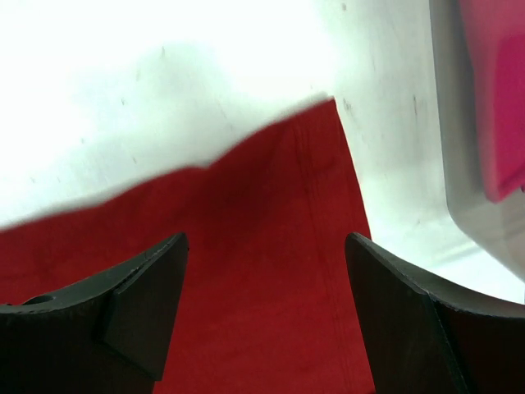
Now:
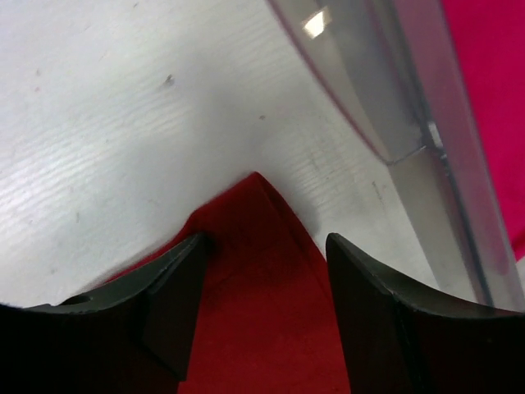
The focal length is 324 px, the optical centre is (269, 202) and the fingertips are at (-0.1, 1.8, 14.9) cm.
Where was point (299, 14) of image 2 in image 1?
out of view
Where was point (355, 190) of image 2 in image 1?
[397, 104]
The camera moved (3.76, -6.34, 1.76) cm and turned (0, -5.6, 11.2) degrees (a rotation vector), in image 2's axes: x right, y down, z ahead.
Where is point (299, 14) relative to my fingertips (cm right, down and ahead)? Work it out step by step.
In image 1: out of view, so can't triangulate
Estimated depth ~ 13.2 cm
Right of the camera = (x - centre x) * depth / focal length = (299 - 269) * 13.2 / 324 = 1.2 cm
Down from the camera = (y - centre y) * depth / focal length = (14 - 202) * 13.2 / 324 = -7.7 cm
Offset = (right, down, depth) - fingertips = (1.2, -7.7, 13.2) - (-0.1, 1.8, 14.9) = (1.3, -9.5, -1.7) cm
Between the fingers? no
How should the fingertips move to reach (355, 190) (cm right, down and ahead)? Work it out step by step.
In image 1: (397, 104)
Lens distortion: small
Corrected for the turn = (397, 104) rotated by (0, 5.6, -11.2) degrees = (412, 73)
Disparity in y = 73 - 190 = -117 px
Pixels from centre = 73 - 202 = -129 px
Depth = (focal length * move down - pixels from centre * move ahead) / disparity = (324 * (-6.34) - (-129) * 1.76) / (-117) = (-2054.16 - (-227.04)) / (-117) = -1827.12 / (-117) = 15.6 cm
Right of the camera = (x - centre x) * depth / focal length = (355 - 269) * 15.6 / 324 = 4.1 cm
Down from the camera = (y - centre y) * depth / focal length = (190 - 202) * 15.6 / 324 = -0.6 cm
Offset = (right, down, depth) - fingertips = (4.1, -0.6, 15.6) - (-0.1, 1.8, 14.9) = (4.2, -2.4, 0.7) cm
Between the fingers? no
